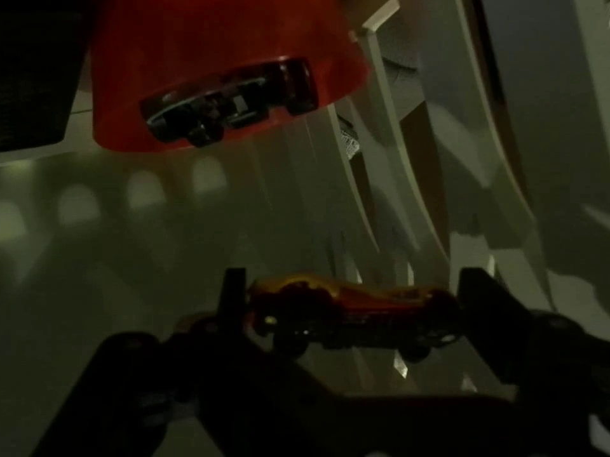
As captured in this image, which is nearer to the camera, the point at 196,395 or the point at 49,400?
the point at 196,395

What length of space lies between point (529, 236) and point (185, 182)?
0.218 m

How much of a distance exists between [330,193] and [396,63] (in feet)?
0.337

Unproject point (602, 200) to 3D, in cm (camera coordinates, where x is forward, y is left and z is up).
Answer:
(14.5, -8.7, 0.8)

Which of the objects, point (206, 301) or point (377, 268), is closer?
point (377, 268)

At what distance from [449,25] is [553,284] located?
0.334 feet

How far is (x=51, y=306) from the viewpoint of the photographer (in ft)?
0.918

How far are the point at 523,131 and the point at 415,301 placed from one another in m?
0.069

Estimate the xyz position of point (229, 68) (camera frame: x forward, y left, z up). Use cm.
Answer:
(14.7, 2.4, 5.1)

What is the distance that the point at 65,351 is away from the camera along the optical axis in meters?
0.281

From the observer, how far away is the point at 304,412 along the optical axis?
0.082 meters

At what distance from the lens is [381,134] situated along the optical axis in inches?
9.62

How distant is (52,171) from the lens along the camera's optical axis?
0.924 feet

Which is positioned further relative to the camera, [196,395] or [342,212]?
[342,212]

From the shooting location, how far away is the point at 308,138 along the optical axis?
0.321m

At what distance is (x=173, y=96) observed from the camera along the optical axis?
16.7 centimetres

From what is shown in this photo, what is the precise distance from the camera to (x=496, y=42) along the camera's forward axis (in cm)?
16.4

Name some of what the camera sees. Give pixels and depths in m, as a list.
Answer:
- orange bowl (215, 32): 0.148 m
- small toy car (353, 317): 0.146 m
